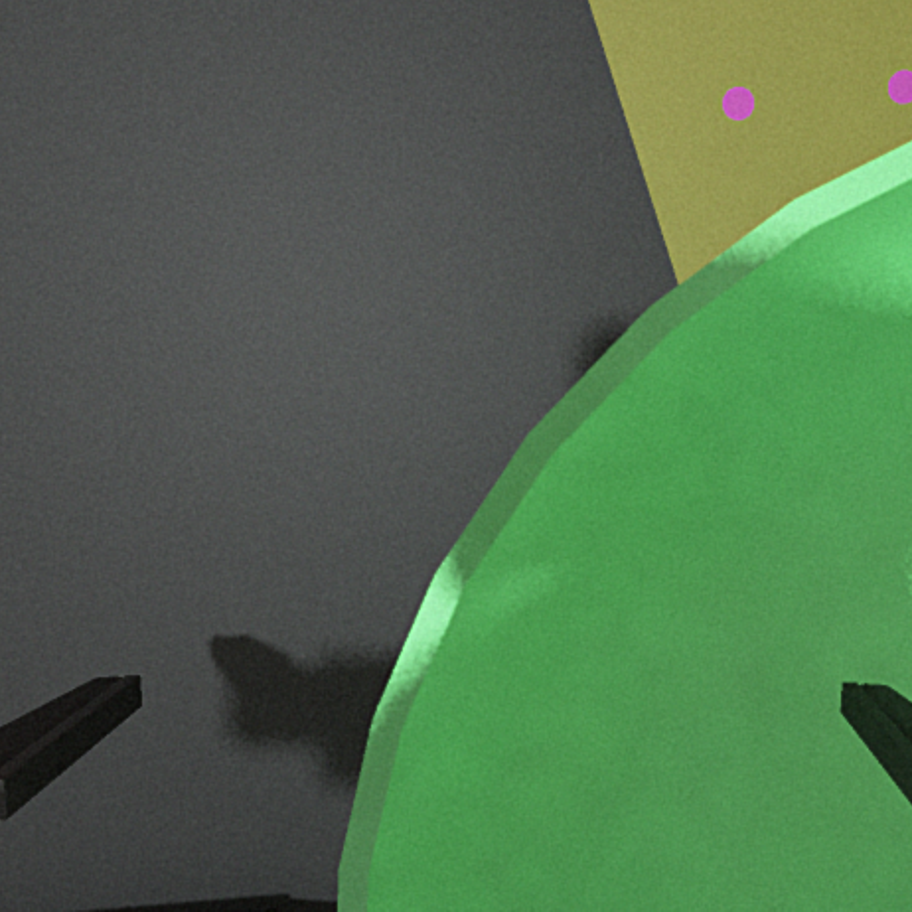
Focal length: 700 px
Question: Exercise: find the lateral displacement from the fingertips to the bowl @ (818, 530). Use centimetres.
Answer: Something like 5.1 cm right.

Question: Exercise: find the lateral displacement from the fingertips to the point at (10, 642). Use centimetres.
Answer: Something like 8.3 cm left.

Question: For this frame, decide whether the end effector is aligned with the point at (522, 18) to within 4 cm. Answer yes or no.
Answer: no

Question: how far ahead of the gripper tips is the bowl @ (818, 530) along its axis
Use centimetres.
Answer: Around 1.8 cm to go.

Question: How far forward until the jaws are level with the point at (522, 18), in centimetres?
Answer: The point at (522, 18): 2.3 cm.

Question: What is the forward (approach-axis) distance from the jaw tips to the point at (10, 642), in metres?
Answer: Around 0.020 m to go.

